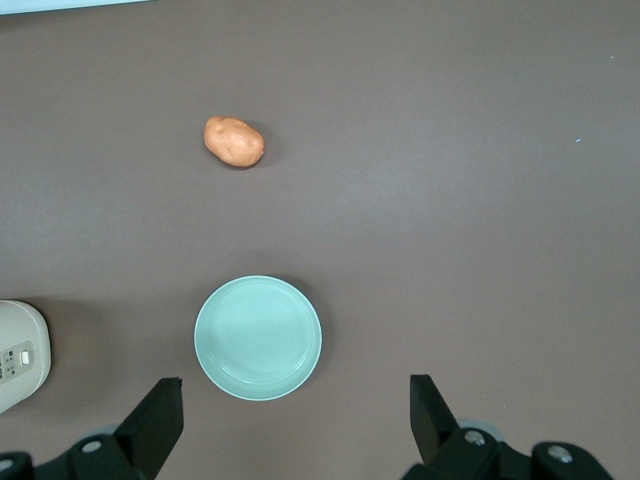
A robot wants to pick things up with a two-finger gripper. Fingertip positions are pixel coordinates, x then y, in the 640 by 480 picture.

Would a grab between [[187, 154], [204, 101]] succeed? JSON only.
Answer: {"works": false, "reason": "misses"}

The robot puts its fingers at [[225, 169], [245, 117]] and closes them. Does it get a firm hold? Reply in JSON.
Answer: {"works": true}

